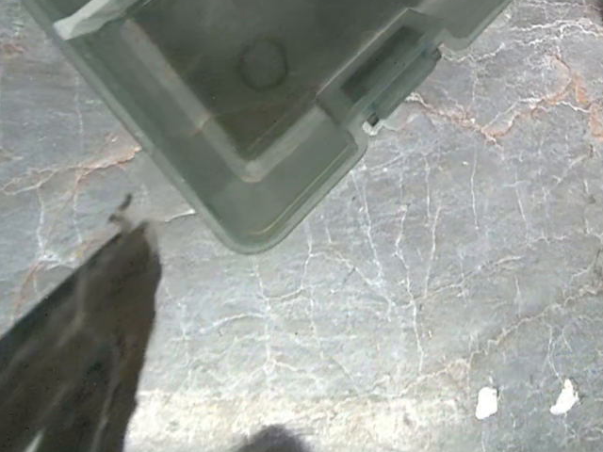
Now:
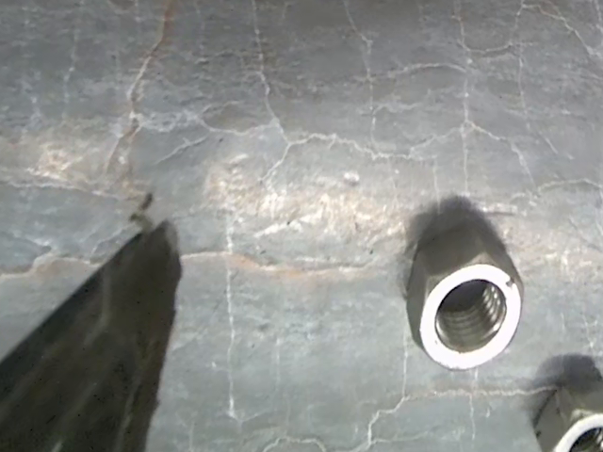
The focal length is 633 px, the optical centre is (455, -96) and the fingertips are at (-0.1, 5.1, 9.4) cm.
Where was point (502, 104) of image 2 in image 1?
[298, 339]
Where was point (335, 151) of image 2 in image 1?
[158, 404]
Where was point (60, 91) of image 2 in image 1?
out of view
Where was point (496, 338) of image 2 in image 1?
out of view
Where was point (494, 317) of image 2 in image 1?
out of view
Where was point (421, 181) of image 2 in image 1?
[233, 418]
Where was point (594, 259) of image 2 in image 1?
out of view
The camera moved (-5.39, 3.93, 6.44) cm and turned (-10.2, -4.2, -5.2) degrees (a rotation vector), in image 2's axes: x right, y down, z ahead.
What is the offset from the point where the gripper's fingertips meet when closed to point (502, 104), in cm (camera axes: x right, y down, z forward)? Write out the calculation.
Same point in image 1: (298, 339)
Lens distortion: small
Without the rotation = (298, 339) rotated by (10.2, 4.2, 5.2) degrees = (329, 173)
Shift in x = 329 - 502 = -173 px
Pixels from centre = 329 - 455 = -126 px
Depth = (focal length · move right - pixels from centre · move ahead) / shift = (633 · (-5.39) - (-126) · 6.44) / (-173) = (-3411.87 - (-811.44)) / (-173) = -2600.43 / (-173) = 15.0 cm
Right of the camera ≈ 1.1 cm
Down from the camera ≈ 4.4 cm
From the fingertips = (right, down, depth) - fingertips = (1.1, 4.4, 15.0) - (-0.1, 5.1, 9.4) = (1.2, -0.7, 5.6) cm
Would closing now pinch that exact spot? no
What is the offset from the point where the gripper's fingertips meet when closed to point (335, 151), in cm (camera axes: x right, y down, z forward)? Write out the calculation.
Same point in image 1: (158, 404)
Lens distortion: small
Without the rotation = (158, 404) rotated by (10.2, 4.2, 5.2) degrees = (208, 209)
Shift in x = 208 - 335 = -127 px
Pixels from centre = 208 - 455 = -247 px
Depth = (focal length · move right - pixels from centre · move ahead) / shift = (633 · (-5.39) - (-247) · 6.44) / (-127) = (-3411.87 - (-1590.68)) / (-127) = -1821.19 / (-127) = 14.3 cm
Right of the camera ≈ -2.7 cm
Down from the camera ≈ 5.2 cm
From the fingertips = (right, down, depth) - fingertips = (-2.7, 5.2, 14.3) - (-0.1, 5.1, 9.4) = (-2.6, 0.1, 4.9) cm
Would closing now pinch that exact spot? no
